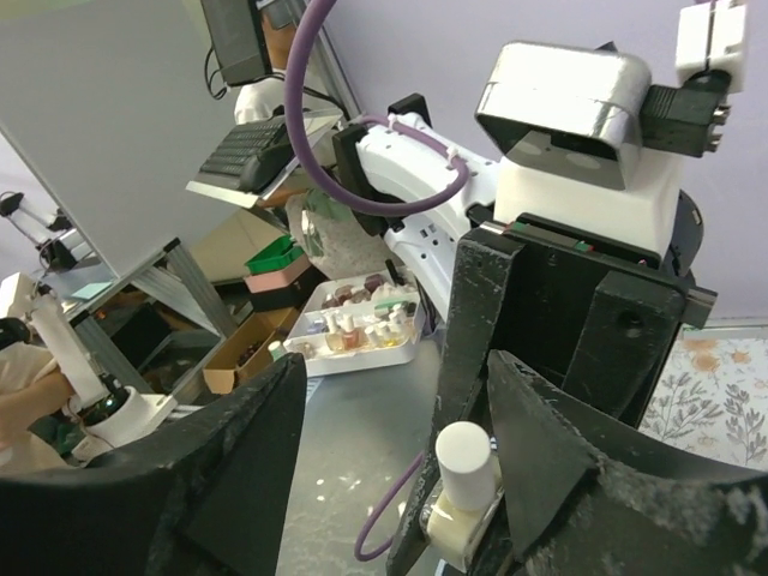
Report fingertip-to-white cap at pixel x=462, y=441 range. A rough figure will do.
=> 3 cm
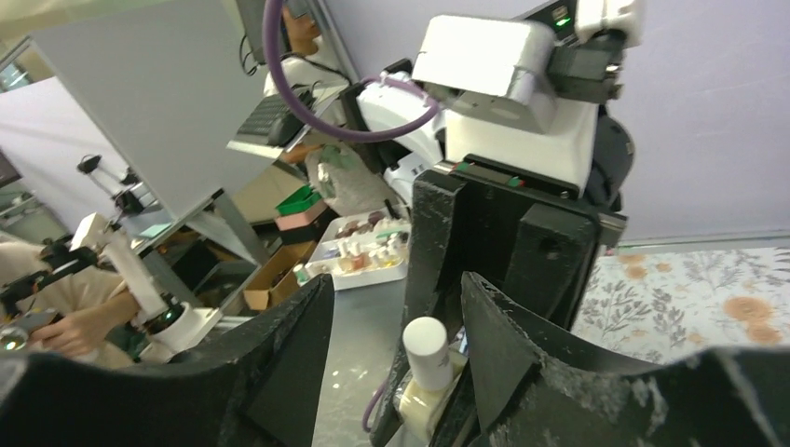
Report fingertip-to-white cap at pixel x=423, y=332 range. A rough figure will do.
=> 2 cm
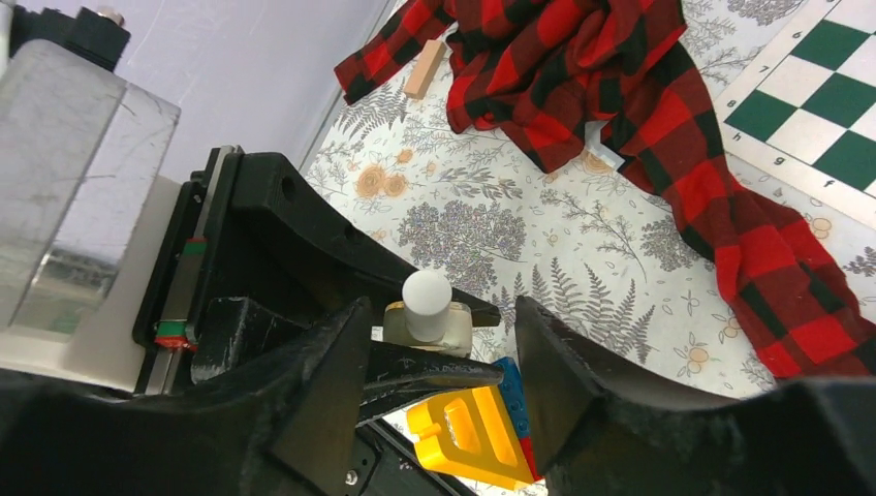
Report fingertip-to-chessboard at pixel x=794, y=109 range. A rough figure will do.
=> 38 cm
